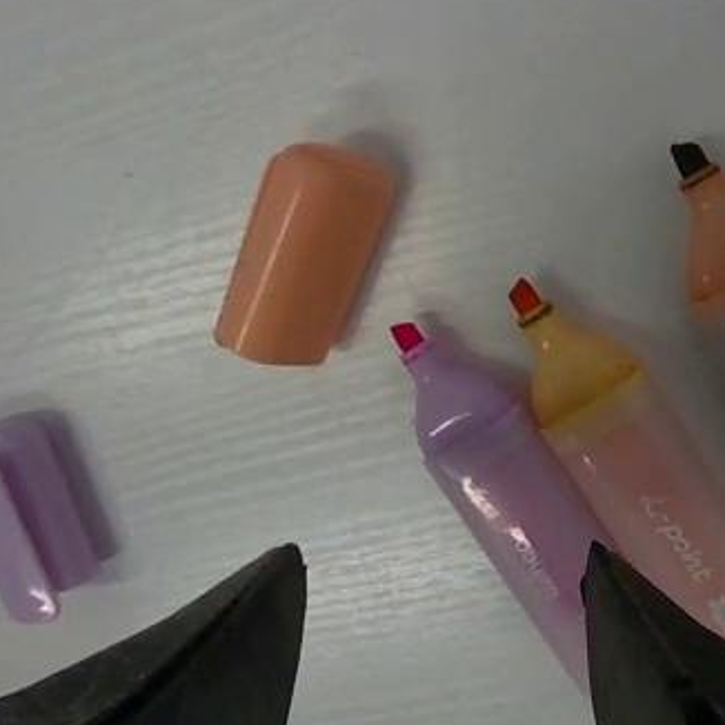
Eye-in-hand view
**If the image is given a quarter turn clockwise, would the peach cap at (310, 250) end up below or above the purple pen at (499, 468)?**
above

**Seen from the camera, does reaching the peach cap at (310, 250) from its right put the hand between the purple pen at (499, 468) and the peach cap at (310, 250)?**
yes

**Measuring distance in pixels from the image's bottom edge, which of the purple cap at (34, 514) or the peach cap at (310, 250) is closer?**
the purple cap

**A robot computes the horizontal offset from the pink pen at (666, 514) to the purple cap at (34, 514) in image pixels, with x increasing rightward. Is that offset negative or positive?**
negative

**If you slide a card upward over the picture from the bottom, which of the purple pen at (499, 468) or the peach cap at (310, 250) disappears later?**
the peach cap

